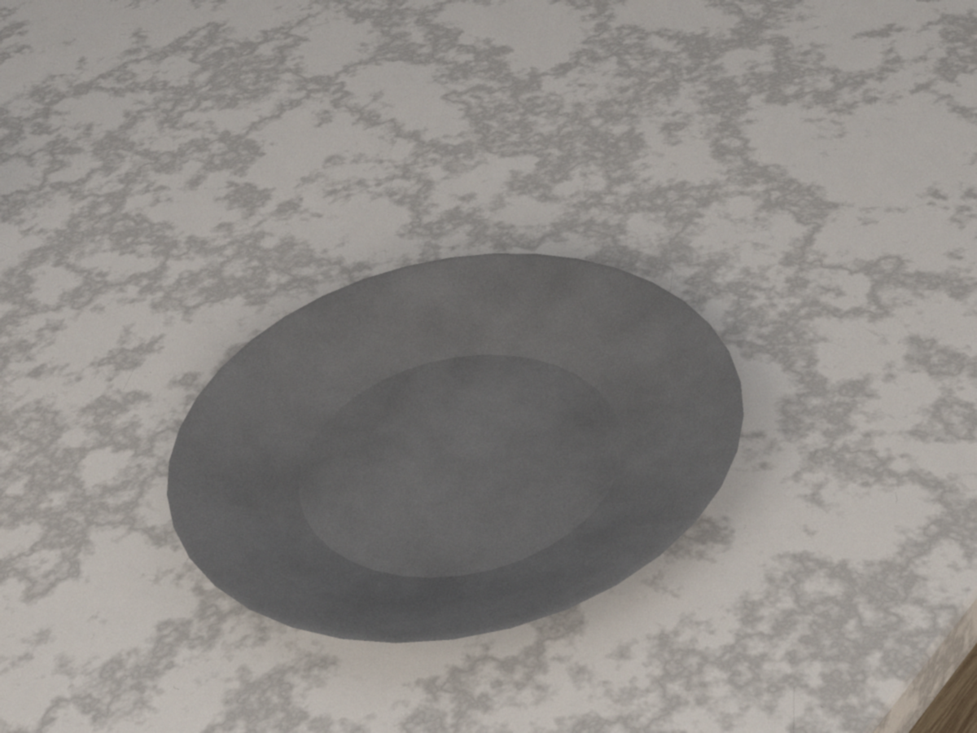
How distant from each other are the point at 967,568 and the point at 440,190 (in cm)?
38.1

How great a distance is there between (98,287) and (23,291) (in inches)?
1.70

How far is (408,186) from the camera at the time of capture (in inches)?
35.47

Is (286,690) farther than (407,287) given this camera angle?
No

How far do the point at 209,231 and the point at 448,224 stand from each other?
13.5cm

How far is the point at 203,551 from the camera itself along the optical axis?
2.181 feet

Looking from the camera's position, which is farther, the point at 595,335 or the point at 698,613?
the point at 595,335

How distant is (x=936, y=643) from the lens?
599mm

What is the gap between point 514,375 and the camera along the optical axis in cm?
75.1

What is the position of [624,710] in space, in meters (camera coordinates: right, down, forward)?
(0.049, 0.125, 0.597)

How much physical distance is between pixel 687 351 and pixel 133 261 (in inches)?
12.89

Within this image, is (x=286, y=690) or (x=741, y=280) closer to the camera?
(x=286, y=690)

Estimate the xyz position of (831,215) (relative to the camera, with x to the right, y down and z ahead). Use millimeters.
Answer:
(170, -75, 817)

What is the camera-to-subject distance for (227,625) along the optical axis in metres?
0.66

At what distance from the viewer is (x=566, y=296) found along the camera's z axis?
77.1cm

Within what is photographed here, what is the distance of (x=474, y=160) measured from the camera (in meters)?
0.91

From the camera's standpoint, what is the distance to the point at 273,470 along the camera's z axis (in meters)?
0.72
